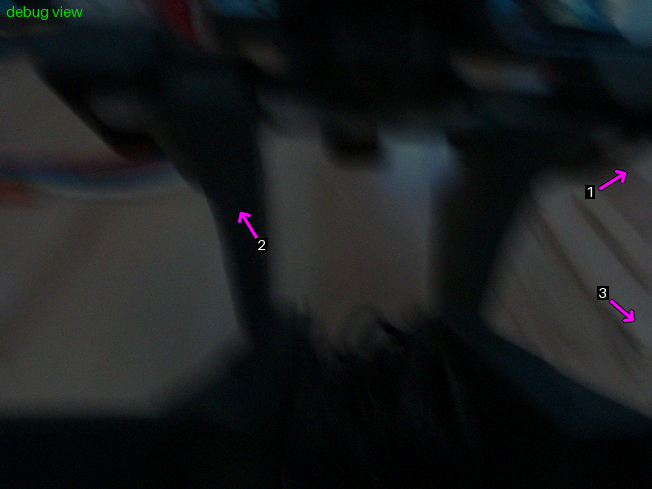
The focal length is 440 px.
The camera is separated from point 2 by 11 centimetres.
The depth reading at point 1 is 22 centimetres.
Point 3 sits 15 centimetres from the camera.
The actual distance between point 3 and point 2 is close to 14 centimetres.
